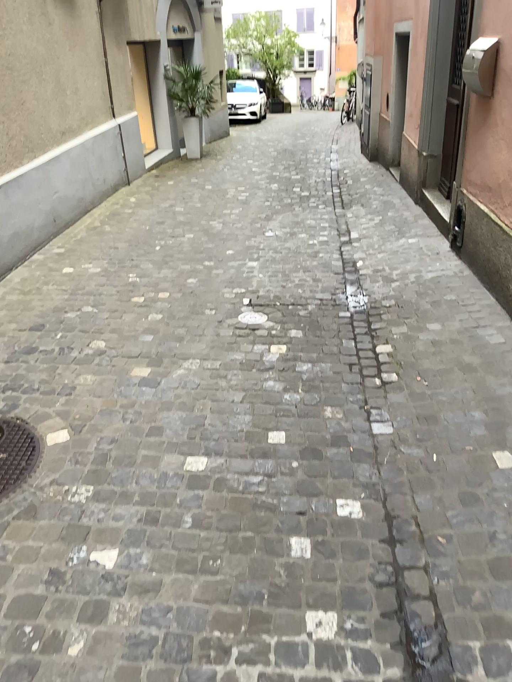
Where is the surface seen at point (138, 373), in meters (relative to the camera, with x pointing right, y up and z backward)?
(-0.61, -0.21, -2.98)

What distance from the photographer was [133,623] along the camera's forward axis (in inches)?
65.0

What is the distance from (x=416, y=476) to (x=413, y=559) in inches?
15.7

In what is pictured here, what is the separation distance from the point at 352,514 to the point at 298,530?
210 mm

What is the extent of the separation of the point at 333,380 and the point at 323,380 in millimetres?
54

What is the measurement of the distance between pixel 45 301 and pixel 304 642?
9.84ft

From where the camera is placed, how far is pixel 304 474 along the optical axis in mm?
2232

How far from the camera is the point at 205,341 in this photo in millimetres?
3289

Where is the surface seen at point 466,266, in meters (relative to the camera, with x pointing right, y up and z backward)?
(1.52, 0.48, -4.07)

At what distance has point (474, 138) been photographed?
12.6ft

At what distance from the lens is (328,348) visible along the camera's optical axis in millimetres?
3191

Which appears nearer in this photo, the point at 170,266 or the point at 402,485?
the point at 402,485

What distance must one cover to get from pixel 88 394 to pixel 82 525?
91 centimetres

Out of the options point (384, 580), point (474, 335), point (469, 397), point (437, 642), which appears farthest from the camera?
point (474, 335)

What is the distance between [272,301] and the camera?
3770mm

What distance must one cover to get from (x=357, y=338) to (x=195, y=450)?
1.31 meters

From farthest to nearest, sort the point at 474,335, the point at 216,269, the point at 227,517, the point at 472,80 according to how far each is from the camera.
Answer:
the point at 216,269, the point at 472,80, the point at 474,335, the point at 227,517

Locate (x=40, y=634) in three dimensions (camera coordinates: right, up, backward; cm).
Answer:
(-62, -86, -162)

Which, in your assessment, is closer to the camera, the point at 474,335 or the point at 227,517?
the point at 227,517

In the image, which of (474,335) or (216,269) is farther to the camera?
(216,269)

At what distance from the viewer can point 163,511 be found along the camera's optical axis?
2066mm

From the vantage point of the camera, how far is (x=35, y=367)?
306 centimetres

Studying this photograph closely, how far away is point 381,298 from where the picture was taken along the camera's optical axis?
3.74 metres
